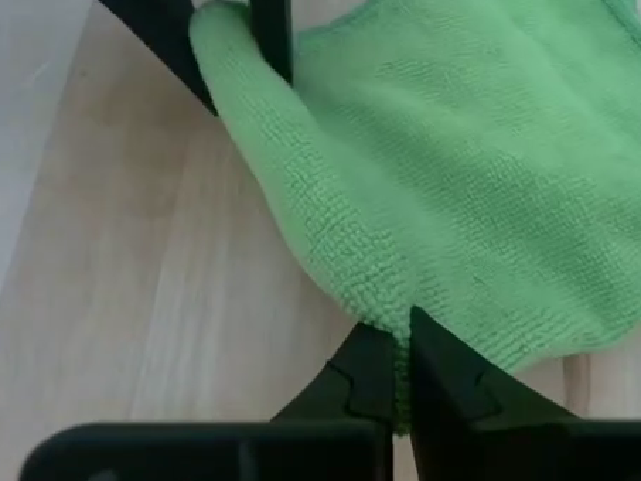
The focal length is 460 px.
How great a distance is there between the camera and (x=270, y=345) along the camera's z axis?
0.493 ft

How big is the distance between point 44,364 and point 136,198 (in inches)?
2.35

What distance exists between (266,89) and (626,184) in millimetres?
126

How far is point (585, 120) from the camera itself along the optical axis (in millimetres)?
165

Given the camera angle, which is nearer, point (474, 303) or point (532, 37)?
point (474, 303)

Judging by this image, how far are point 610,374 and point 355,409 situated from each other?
0.444ft

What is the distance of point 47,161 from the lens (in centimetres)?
16.6

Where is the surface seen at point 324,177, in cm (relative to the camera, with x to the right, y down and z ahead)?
(0.1, -1.7, 12.4)

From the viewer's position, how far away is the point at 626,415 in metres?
0.147

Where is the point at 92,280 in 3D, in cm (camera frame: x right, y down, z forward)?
(-7.4, 1.3, 15.5)

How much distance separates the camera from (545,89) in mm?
167

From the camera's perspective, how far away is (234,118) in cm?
13.5

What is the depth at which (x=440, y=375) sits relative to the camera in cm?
6.9

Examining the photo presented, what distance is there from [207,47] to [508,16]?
0.118 meters

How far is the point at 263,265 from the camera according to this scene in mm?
158

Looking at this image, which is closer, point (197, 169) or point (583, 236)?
point (583, 236)

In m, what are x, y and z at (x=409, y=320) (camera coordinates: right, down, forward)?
(0.019, 0.017, 0.095)

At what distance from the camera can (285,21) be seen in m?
0.140

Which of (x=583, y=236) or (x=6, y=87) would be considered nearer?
(x=583, y=236)

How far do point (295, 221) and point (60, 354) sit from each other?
89 mm
